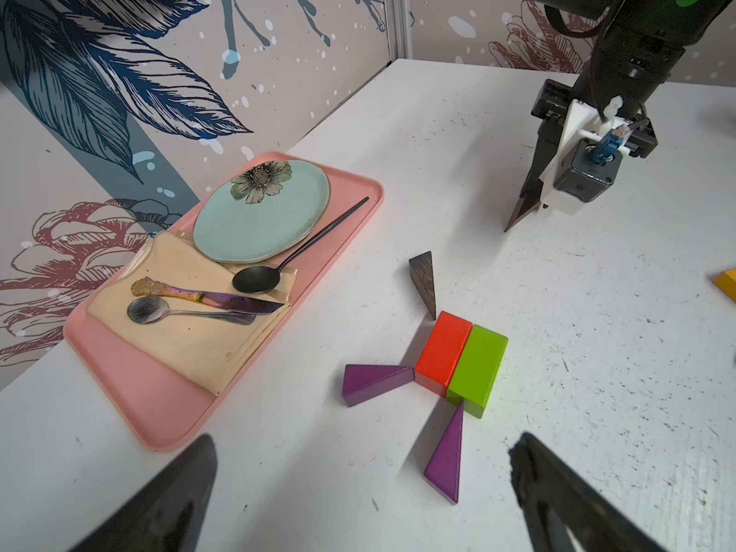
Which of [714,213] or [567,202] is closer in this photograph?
[567,202]

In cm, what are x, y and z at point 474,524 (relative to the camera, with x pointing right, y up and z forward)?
(7.4, -16.2, 22.1)

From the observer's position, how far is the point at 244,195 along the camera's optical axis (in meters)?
0.476

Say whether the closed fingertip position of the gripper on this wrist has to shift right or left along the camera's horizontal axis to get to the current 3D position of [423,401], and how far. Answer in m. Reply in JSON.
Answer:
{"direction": "right", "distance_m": 0.049}

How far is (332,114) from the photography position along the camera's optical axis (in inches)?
23.83

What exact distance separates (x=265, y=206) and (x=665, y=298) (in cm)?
46.8

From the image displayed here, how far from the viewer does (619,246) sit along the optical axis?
327mm

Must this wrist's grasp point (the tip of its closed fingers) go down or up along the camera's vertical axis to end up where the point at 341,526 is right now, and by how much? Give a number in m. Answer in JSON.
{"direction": "down", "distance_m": 0.125}

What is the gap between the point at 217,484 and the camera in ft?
0.862

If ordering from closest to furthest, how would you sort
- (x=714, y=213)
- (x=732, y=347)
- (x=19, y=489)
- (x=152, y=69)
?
(x=732, y=347), (x=19, y=489), (x=714, y=213), (x=152, y=69)

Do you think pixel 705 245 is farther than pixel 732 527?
Yes

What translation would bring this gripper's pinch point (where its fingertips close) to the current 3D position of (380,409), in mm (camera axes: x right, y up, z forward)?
(12, -61, 179)

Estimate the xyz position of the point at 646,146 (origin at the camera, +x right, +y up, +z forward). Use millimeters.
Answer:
(237, 104, 266)

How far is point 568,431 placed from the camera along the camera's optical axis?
0.243m

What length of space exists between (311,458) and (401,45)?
807 mm

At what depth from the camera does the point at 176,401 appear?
0.308 m

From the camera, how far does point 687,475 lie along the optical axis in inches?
8.53

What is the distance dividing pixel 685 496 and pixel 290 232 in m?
0.416

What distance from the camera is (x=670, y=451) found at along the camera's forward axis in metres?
0.226

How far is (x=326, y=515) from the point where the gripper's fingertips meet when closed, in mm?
189

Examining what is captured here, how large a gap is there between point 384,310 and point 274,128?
41.3 cm

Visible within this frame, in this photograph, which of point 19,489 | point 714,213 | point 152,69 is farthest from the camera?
point 152,69

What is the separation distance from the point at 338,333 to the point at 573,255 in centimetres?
25.9

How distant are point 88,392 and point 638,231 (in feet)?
2.017

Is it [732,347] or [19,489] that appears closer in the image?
[732,347]

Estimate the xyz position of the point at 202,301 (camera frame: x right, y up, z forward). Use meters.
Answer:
(-0.201, -0.029, 0.372)

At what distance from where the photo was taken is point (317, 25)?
56.0 centimetres
